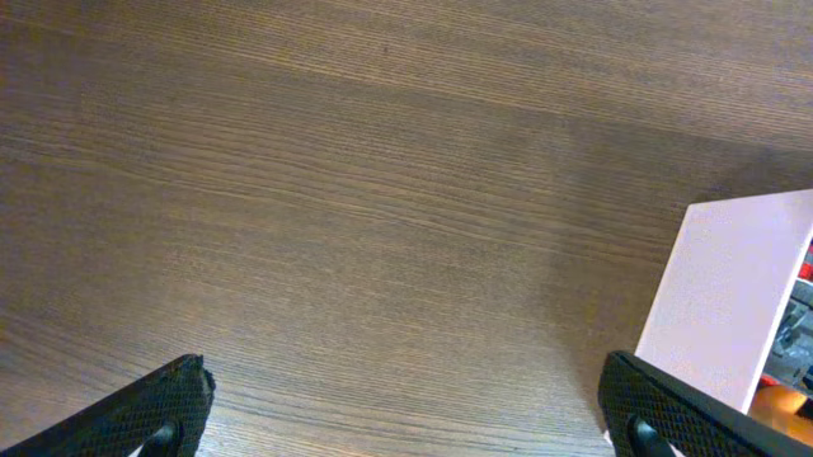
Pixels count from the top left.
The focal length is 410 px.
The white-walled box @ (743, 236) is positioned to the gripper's right.
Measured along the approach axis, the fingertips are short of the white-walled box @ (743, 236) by 14.4 centimetres.
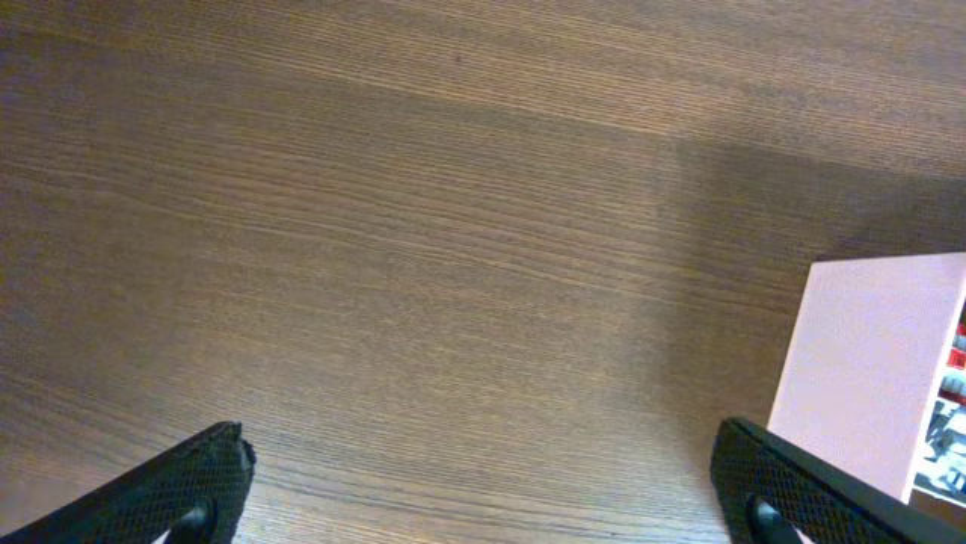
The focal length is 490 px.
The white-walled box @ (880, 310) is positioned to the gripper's right.
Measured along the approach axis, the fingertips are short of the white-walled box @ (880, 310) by 13.3 centimetres.
